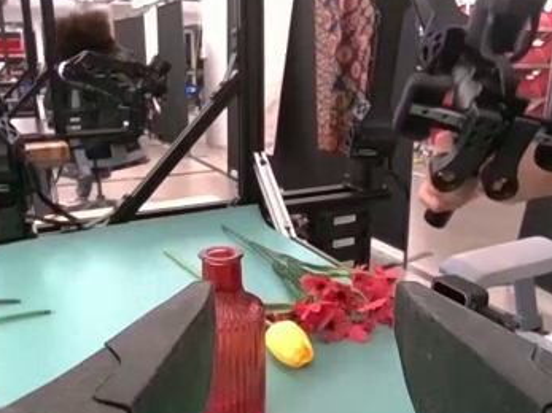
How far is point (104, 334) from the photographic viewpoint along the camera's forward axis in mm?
482

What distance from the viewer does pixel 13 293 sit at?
0.56 metres

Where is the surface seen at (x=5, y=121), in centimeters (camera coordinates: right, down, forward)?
(-34.8, -10.9, 65.3)

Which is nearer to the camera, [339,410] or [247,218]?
[339,410]

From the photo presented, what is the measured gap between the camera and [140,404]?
0.194 ft

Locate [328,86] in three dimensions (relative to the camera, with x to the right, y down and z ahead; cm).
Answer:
(35.1, -80.9, 350.7)

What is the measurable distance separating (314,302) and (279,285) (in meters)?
0.11

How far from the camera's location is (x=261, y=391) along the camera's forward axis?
360 mm

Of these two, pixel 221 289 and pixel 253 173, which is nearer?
pixel 221 289

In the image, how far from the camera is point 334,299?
19.52 inches

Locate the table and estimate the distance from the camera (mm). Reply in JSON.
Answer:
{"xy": [349, 405], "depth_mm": 386}

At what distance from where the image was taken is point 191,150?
2.799 feet

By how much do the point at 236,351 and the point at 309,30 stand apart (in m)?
3.39

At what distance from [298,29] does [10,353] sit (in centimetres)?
338.3

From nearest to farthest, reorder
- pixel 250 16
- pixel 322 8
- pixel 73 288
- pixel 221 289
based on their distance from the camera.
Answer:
pixel 221 289
pixel 73 288
pixel 250 16
pixel 322 8

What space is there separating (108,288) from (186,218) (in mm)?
256

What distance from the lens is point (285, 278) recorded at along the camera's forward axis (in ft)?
1.97

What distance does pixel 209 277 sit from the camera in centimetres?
33.7
